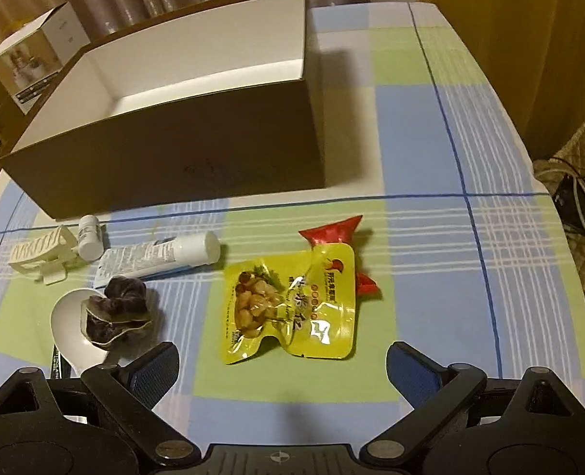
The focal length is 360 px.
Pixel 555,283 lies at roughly 23.5 cm from the camera.
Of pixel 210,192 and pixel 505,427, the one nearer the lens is pixel 505,427.
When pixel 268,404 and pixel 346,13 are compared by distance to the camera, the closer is pixel 268,404.
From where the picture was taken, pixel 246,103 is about 24.8 cm away.
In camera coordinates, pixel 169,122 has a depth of 26.4 cm.
